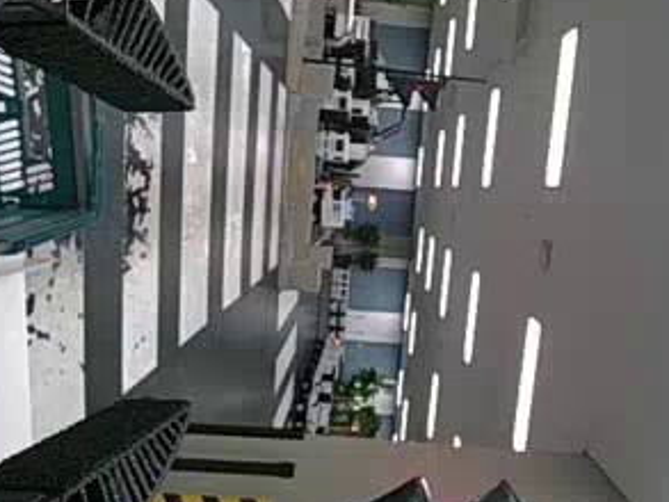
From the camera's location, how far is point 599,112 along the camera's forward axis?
3292 mm

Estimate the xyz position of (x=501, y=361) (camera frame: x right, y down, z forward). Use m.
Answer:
(1.755, 1.166, 5.052)

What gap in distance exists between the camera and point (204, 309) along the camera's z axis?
3750 millimetres

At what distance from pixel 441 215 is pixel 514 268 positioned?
4.94 m

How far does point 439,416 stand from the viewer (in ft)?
26.50

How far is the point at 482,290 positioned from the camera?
20.150ft

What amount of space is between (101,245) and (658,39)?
10.178ft

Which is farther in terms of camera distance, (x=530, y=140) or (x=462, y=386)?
(x=462, y=386)

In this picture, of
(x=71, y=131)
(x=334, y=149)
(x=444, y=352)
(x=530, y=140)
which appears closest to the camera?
(x=71, y=131)

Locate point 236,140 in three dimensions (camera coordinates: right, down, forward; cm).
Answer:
(-80.5, -92.3, 422.1)

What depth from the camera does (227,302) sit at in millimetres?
4331

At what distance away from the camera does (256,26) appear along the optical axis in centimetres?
460.1

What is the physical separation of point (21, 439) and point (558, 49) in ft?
15.50

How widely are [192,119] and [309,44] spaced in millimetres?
3829

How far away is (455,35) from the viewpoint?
9433 millimetres

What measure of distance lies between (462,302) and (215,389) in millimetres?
4270

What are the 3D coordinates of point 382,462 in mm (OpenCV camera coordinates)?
(290, 1260, 2916)

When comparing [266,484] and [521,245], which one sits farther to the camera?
[521,245]

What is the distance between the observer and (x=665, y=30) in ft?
8.44

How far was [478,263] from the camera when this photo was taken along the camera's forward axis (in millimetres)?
6555

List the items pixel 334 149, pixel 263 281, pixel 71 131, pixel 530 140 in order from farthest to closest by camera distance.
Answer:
pixel 334 149 > pixel 263 281 > pixel 530 140 > pixel 71 131

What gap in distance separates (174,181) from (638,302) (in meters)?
2.75

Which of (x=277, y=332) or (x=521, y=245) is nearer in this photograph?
(x=521, y=245)
